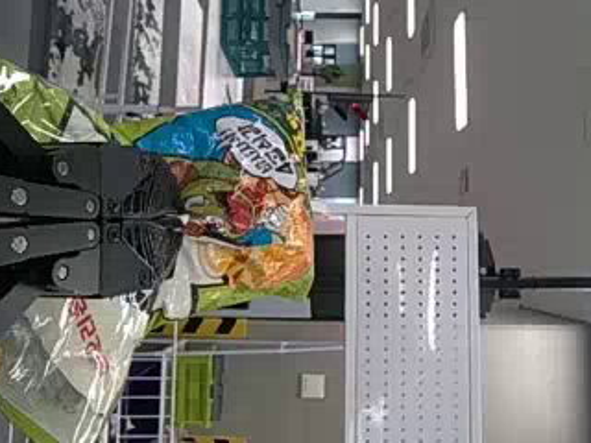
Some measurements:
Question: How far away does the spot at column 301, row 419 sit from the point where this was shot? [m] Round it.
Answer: Around 2.17 m

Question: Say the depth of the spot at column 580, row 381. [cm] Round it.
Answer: Around 207 cm

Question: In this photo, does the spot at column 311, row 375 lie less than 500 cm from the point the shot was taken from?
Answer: Yes

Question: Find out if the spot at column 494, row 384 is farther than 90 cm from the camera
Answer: Yes

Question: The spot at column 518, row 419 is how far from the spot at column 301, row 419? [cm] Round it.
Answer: Around 117 cm

